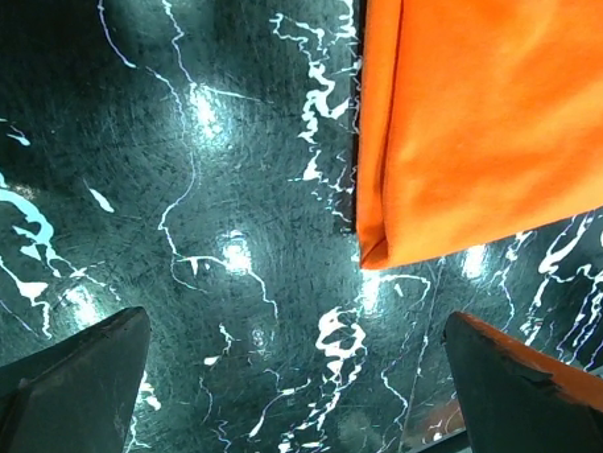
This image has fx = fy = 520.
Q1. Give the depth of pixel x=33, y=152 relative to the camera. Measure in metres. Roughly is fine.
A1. Roughly 0.14 m

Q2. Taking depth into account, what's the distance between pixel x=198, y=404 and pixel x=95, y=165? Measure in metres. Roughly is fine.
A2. Roughly 0.14 m

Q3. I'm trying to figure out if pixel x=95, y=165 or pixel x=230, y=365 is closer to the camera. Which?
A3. Pixel x=95, y=165

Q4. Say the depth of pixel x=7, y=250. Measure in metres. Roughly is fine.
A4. Roughly 0.15 m

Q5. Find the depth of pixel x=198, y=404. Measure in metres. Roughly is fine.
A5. Roughly 0.24 m

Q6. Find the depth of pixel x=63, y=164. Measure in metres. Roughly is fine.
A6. Roughly 0.14 m

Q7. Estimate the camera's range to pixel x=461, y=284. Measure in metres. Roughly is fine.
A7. Roughly 0.26 m

